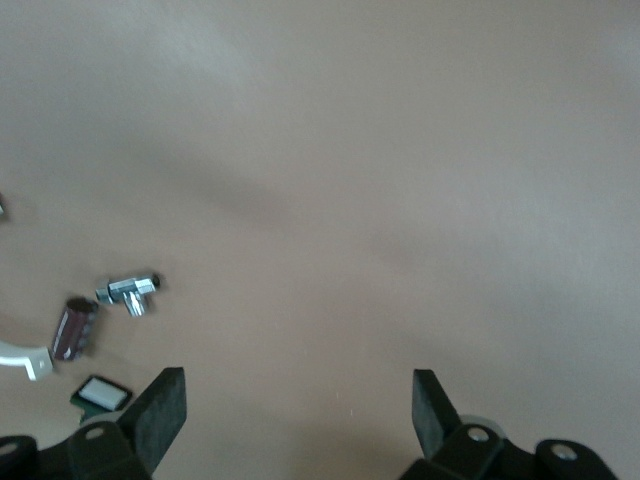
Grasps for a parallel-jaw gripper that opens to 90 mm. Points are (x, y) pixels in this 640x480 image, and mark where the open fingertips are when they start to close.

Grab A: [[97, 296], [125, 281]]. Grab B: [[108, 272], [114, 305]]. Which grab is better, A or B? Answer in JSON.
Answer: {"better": "B", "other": "finger_hits_object"}

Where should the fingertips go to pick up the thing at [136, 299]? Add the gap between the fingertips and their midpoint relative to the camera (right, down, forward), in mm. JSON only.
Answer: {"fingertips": [[127, 265], [142, 321]], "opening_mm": 60, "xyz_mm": [-191, 50, 391]}

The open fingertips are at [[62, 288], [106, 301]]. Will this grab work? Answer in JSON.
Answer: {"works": false, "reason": "slips"}

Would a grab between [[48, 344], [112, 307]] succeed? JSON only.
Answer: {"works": true}

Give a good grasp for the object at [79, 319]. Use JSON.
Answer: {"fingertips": [[57, 318], [101, 335]]}

